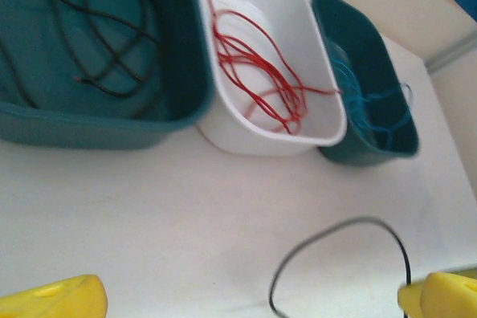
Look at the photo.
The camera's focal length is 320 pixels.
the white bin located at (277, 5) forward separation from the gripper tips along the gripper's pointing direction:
0.393 m
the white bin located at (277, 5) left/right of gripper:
right
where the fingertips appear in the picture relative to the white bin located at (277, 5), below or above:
below
